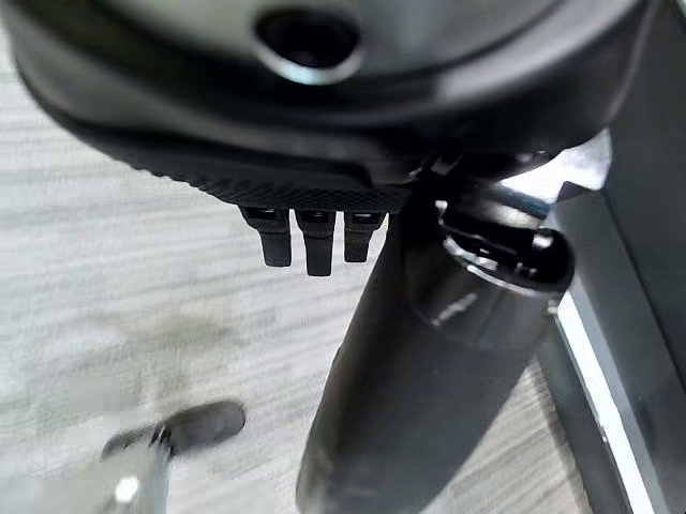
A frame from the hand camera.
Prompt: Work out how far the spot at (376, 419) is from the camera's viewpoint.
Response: 9.3 centimetres.

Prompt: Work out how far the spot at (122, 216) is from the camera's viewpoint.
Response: 57.7 centimetres.

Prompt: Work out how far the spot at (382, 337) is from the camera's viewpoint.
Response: 8.5 centimetres.

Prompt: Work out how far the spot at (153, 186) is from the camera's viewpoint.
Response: 60.5 centimetres.

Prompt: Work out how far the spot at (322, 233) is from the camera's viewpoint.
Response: 16.2 centimetres.

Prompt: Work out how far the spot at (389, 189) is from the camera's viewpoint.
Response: 7.9 centimetres.

